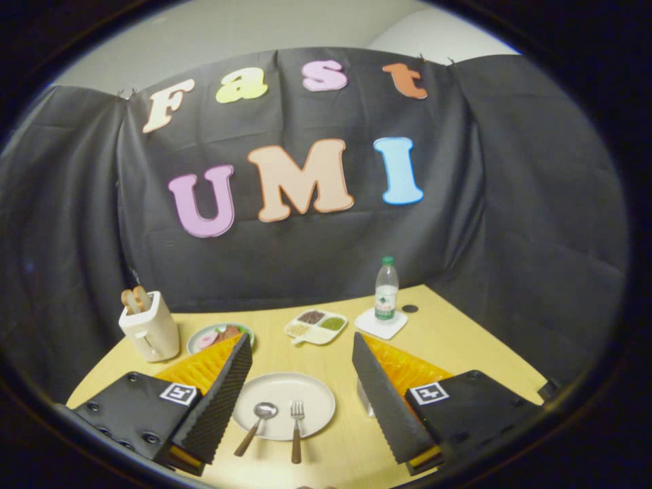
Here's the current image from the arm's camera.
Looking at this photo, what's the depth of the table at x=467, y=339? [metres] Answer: 0.475
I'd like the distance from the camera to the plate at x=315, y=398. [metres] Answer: 0.331
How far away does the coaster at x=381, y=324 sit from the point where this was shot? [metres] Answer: 0.611
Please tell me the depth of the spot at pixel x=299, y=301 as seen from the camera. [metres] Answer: 0.895
